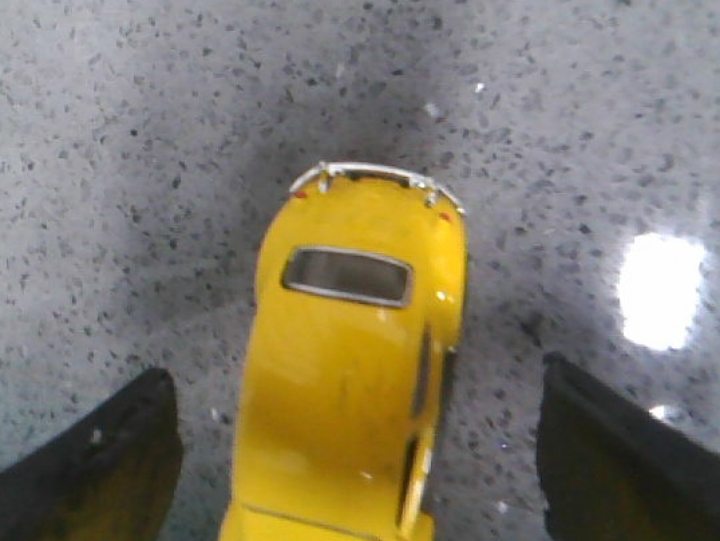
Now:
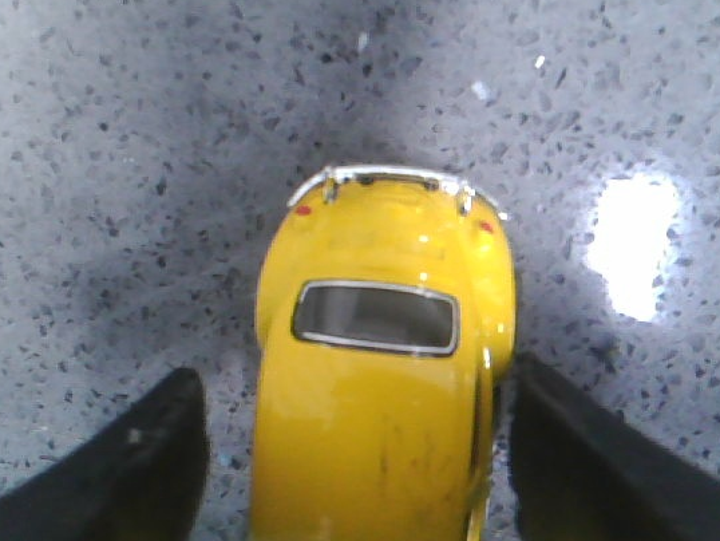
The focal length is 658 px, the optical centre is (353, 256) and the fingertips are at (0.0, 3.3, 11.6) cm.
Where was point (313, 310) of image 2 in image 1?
[299, 267]
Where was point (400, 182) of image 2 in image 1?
[380, 179]
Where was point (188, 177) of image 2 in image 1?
[198, 174]
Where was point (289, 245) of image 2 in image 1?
[286, 222]
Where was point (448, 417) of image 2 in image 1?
[397, 354]
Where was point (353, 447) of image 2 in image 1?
[321, 375]
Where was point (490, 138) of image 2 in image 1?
[439, 148]
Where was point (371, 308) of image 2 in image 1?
[344, 269]
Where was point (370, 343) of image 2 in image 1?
[341, 294]
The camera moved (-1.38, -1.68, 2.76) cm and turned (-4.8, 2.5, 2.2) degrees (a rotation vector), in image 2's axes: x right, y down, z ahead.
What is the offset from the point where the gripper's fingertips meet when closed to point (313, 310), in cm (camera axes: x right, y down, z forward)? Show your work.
Match in image 1: (299, 267)
Lens distortion: small
Without the rotation = (299, 267) rotated by (4.8, -2.5, -2.2) degrees = (269, 214)
Parallax in y = 214 - 310 = -96 px
Pixels from centre = 214 - 256 = -42 px
Depth = (focal length * move down - pixels from centre * move ahead) / parallax = (658 * (-1.68) - (-42) * 2.76) / (-96) = (-1105.44 - (-115.92)) / (-96) = -989.52 / (-96) = 10.3 cm
Right of the camera = (x - centre x) * depth / focal length = (313 - 353) * 10.3 / 658 = -0.6 cm
Down from the camera = (y - centre y) * depth / focal length = (310 - 256) * 10.3 / 658 = 0.8 cm
Offset = (right, down, depth) - fingertips = (-0.6, 0.8, 10.3) - (0.0, 3.3, 11.6) = (-0.6, -2.5, -1.3) cm
Between the fingers? no
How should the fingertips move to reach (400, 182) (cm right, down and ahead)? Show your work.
Match in image 1: (380, 179)
Lens distortion: small
Without the rotation = (380, 179) rotated by (4.8, -2.5, -2.2) degrees = (347, 122)
Parallax in y = 122 - 182 = -60 px
Pixels from centre = 122 - 256 = -134 px
Depth = (focal length * move down - pixels from centre * move ahead) / parallax = (658 * (-1.68) - (-134) * 2.76) / (-60) = (-1105.44 - (-369.84)) / (-60) = -735.6 / (-60) = 12.3 cm
Right of the camera = (x - centre x) * depth / focal length = (400 - 353) * 12.3 / 658 = 0.9 cm
Down from the camera = (y - centre y) * depth / focal length = (182 - 256) * 12.3 / 658 = -1.4 cm
Offset = (right, down, depth) - fingertips = (0.9, -1.4, 12.3) - (0.0, 3.3, 11.6) = (0.9, -4.7, 0.7) cm
Between the fingers? no
